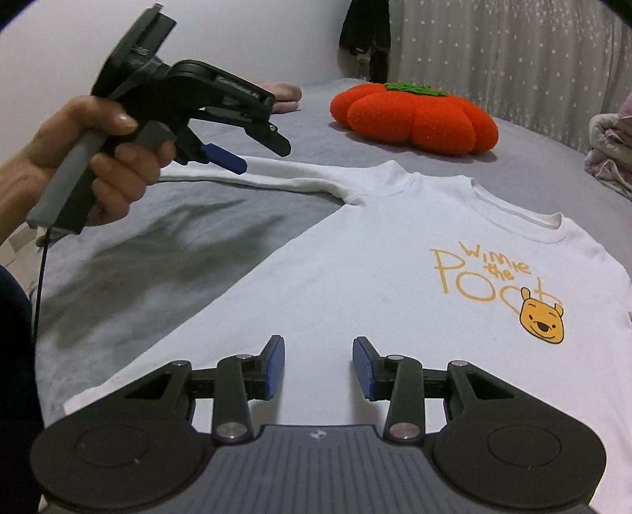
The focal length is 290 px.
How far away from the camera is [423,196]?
1.103 feet

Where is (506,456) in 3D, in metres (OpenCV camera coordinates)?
(0.038, 0.036, 0.041)

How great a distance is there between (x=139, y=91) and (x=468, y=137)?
0.515m

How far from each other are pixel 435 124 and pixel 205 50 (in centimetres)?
173.6

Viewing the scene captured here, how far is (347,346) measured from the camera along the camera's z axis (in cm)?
18.0

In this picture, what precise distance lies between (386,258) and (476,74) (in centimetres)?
244.2

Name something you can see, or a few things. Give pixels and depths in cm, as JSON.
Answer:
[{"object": "grey bed", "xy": [130, 245], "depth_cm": 26.6}, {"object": "white T-shirt", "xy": [356, 269], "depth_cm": 23.4}, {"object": "orange pumpkin cushion", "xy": [415, 115], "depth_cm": 45.8}]

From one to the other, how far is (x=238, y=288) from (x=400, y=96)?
0.502 m

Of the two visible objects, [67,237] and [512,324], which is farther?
[67,237]

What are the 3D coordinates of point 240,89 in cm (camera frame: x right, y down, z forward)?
(-5.1, -12.4, 16.5)

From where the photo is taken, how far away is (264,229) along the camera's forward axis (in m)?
0.283

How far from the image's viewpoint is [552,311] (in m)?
0.194

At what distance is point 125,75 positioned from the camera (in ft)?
0.415

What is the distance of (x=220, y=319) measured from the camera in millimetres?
194

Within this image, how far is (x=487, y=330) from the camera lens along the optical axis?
18.4 cm

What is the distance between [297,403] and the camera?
0.495 feet

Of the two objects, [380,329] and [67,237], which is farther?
[67,237]
